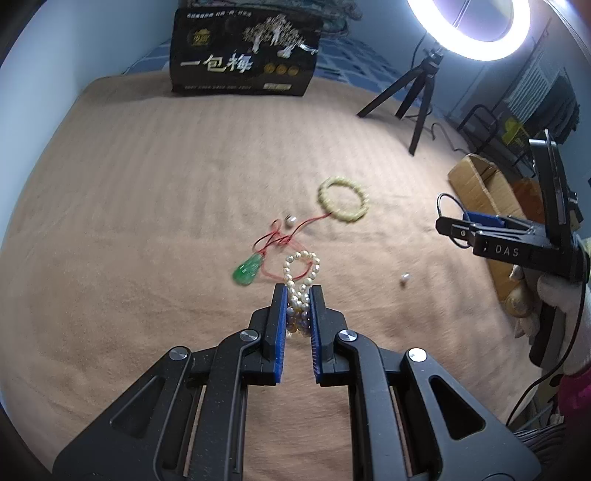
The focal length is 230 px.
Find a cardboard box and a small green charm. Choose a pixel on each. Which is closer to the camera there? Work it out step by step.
Cardboard box: at (481, 186), depth ≈ 26.3 cm
Small green charm: at (245, 273), depth ≈ 18.2 cm
Depths: 18.2 < 26.3
Answer: small green charm
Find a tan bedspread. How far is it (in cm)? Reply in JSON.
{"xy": [150, 192], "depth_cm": 19.5}
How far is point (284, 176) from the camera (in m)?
0.245
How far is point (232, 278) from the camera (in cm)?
17.8
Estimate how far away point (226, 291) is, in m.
0.172
